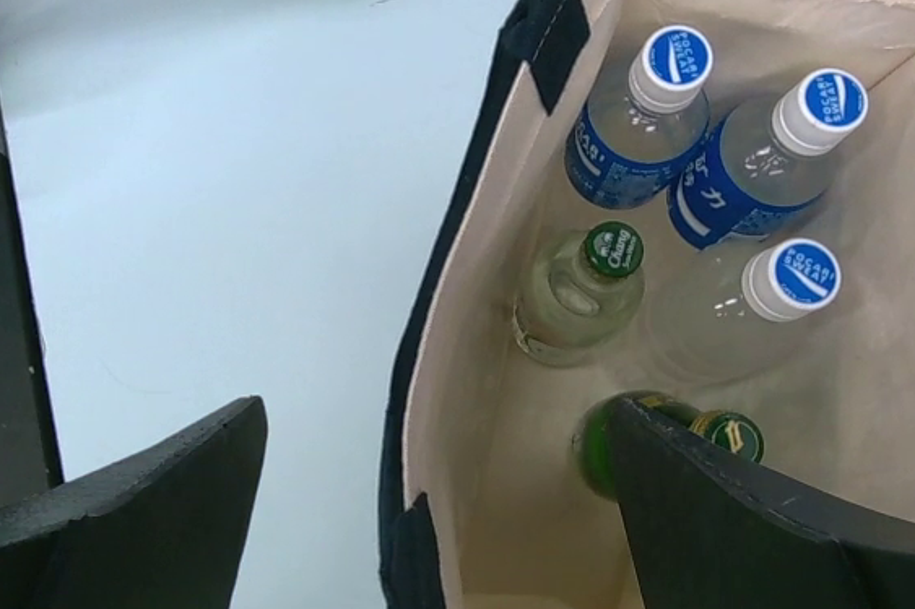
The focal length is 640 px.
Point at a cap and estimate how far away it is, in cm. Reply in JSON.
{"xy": [828, 106], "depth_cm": 26.2}
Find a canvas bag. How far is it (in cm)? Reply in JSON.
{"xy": [491, 538], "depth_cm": 42.1}
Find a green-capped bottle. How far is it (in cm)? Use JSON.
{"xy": [730, 431], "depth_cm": 25.4}
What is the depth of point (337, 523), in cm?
42.8
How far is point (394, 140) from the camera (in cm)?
48.3
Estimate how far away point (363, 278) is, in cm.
46.2
